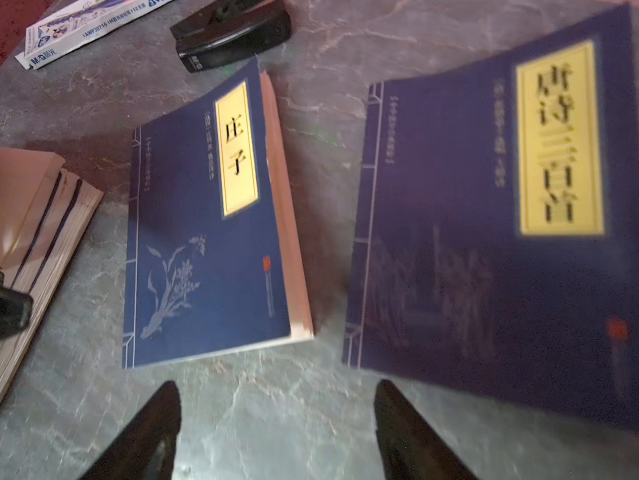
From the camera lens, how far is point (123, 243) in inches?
8.79

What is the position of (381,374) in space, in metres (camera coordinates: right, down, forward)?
(0.033, 0.070, 0.174)

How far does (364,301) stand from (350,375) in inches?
1.66

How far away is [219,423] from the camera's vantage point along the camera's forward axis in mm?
180

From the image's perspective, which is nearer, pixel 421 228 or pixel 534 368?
pixel 534 368

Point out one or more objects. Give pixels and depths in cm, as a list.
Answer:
- purple-blue book (498, 247): 18.1 cm
- white pen box (102, 19): 28.4 cm
- black stapler (233, 23): 24.1 cm

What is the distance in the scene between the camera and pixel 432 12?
0.255m

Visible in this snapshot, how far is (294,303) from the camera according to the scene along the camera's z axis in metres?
0.168

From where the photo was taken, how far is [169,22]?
0.291 metres

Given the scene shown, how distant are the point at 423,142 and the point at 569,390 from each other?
14.4 cm

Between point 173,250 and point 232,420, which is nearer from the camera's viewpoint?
point 232,420

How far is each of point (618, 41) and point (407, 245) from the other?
134 millimetres

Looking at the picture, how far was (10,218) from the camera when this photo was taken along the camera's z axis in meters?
0.179

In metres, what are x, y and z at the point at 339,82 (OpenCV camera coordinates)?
(0.015, -0.120, 0.245)

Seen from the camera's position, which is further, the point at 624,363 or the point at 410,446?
the point at 624,363

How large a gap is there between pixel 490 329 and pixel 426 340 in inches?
1.25

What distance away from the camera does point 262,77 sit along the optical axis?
0.695 ft

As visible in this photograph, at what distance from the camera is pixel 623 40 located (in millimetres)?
167
